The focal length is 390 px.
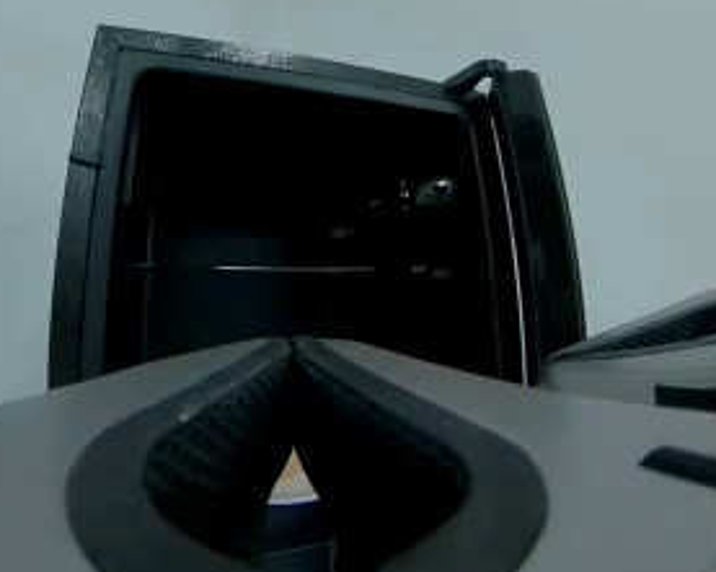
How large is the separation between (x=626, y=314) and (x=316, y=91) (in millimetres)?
848

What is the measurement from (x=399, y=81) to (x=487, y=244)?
0.590 ft

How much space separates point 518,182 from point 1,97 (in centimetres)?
66.1

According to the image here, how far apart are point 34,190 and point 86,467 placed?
59.8 centimetres

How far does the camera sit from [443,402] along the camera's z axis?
0.09 m

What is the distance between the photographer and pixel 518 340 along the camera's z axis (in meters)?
0.36

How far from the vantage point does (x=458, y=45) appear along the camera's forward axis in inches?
36.30

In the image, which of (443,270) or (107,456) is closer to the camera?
(107,456)

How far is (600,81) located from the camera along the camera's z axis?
32.48 inches

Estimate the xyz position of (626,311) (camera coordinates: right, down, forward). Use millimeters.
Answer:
(588, 88, 828)

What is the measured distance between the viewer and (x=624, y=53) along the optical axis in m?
0.80

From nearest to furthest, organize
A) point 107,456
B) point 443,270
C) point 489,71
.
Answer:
point 107,456 < point 489,71 < point 443,270

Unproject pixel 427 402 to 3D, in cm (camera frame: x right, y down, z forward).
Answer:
(1.5, 2.5, 8.6)

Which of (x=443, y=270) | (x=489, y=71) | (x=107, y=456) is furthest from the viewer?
(x=443, y=270)

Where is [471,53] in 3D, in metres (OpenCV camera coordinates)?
(0.329, -0.598, 0.914)

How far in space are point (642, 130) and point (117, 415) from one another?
110.0 cm

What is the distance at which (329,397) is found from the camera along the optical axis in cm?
10.7

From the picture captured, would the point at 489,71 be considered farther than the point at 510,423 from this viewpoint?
Yes

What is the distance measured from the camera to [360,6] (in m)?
0.99

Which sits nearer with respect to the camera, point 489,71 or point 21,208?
point 489,71

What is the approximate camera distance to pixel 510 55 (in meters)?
0.89

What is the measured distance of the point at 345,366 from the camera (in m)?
0.10

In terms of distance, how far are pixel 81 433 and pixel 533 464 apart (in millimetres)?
78
